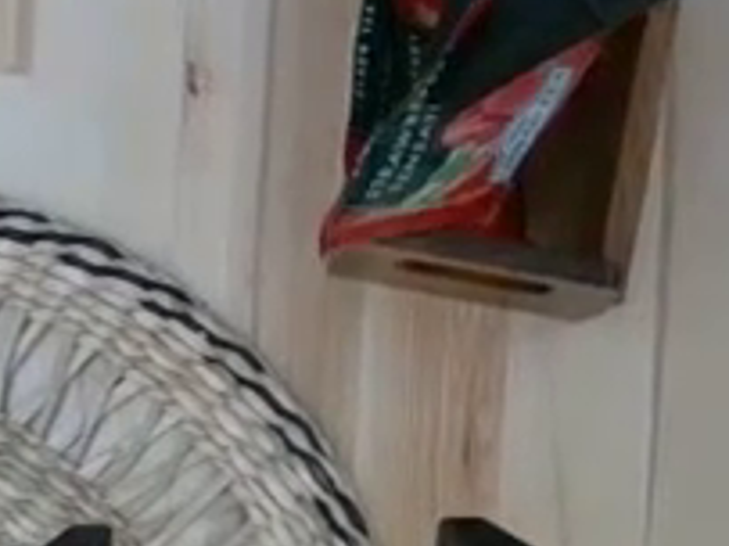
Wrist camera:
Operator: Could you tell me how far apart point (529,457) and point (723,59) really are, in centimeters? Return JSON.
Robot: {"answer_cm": 13.2}
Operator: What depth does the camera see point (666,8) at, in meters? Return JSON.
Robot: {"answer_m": 0.323}
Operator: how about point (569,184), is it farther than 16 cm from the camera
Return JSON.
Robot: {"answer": true}
